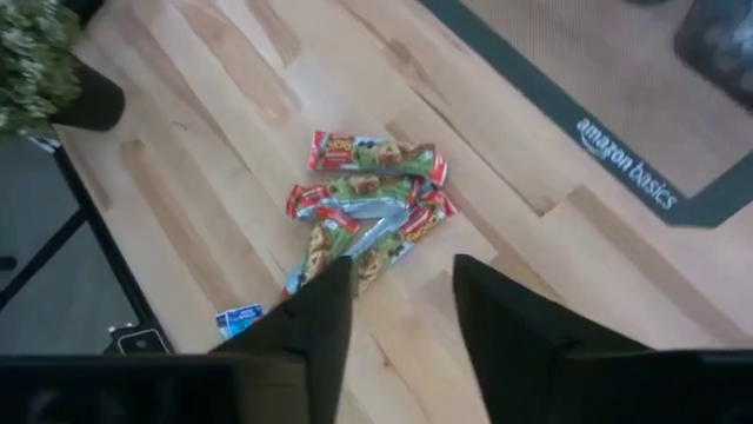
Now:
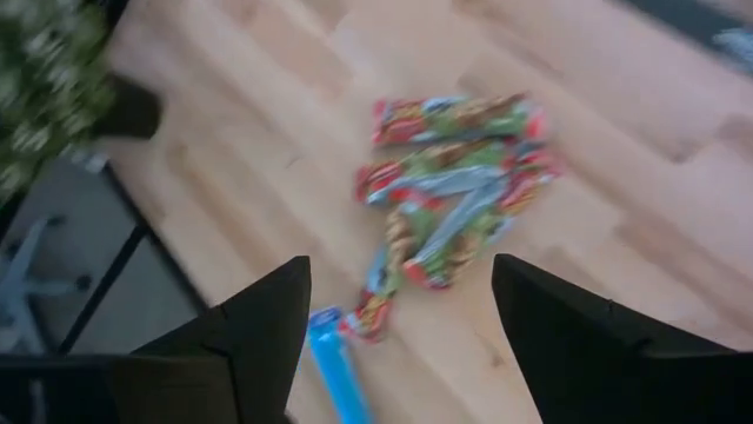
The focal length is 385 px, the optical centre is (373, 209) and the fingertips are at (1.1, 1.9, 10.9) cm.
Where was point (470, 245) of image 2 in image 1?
[374, 263]
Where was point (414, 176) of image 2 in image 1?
[339, 199]
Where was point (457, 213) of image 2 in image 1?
[369, 235]
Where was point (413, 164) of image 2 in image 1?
[339, 188]
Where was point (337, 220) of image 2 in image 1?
[268, 229]
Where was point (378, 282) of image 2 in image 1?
[296, 286]
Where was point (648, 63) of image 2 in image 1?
[528, 135]
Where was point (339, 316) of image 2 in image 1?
[259, 313]
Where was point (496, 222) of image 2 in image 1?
[398, 246]
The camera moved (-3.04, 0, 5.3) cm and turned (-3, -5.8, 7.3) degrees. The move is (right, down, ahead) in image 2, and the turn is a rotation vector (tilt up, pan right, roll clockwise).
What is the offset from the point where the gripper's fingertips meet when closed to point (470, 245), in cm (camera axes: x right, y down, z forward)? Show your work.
Same point in image 1: (374, 263)
Lens distortion: small
Without the rotation = (374, 263) rotated by (3, 5.8, -7.3) degrees = (418, 240)
Parallax in x = 418 − 470 = -52 px
Pixels from centre = 418 − 373 = 45 px
Depth = (focal length × move right − pixels from centre × move ahead) ÷ parallax = (385 × (-3.04) − 45 × 5.3) ÷ (-52) = (-1170.4 − 238.5) ÷ (-52) = -1408.9 ÷ (-52) = 27.1 cm
Right of the camera = (x − centre x) × depth ÷ focal length = (470 − 373) × 27.1 ÷ 385 = 6.8 cm
Down from the camera = (y − centre y) × depth ÷ focal length = (245 − 209) × 27.1 ÷ 385 = 2.5 cm
From the fingertips = (right, down, depth) − fingertips = (6.8, 2.5, 27.1) − (1.1, 1.9, 10.9) = (5.7, 0.6, 16.2) cm
Between the fingers? no
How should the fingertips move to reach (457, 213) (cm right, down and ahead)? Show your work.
Same point in image 1: (369, 235)
Lens distortion: small
Without the rotation = (369, 235) rotated by (3, 5.8, -7.3) degrees = (410, 213)
Parallax in x = 410 − 457 = -47 px
Pixels from centre = 410 − 373 = 37 px
Depth = (focal length × move right − pixels from centre × move ahead) ÷ parallax = (385 × (-3.04) − 37 × 5.3) ÷ (-47) = (-1170.4 − 196.1) ÷ (-47) = -1366.5 ÷ (-47) = 29.1 cm
Right of the camera = (x − centre x) × depth ÷ focal length = (457 − 373) × 29.1 ÷ 385 = 6.3 cm
Down from the camera = (y − centre y) × depth ÷ focal length = (213 − 209) × 29.1 ÷ 385 = 0.3 cm
From the fingertips = (right, down, depth) − fingertips = (6.3, 0.3, 29.1) − (1.1, 1.9, 10.9) = (5.2, -1.6, 18.2) cm
Between the fingers? no
